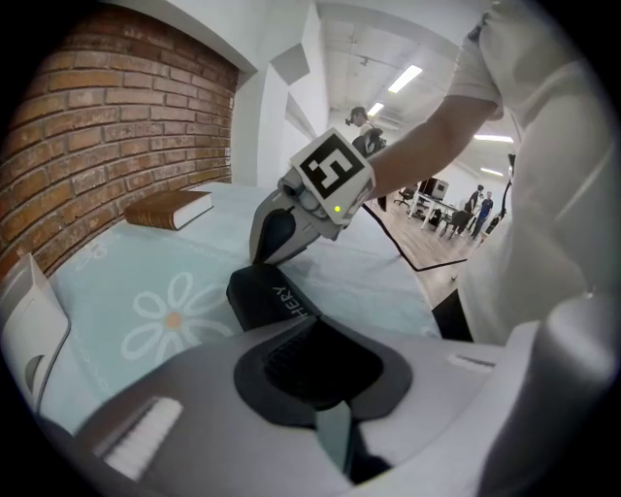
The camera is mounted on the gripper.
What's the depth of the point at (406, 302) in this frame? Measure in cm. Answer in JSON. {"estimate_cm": 21.1}
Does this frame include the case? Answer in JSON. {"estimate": true}
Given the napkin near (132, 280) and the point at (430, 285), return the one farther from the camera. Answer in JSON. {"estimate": null}
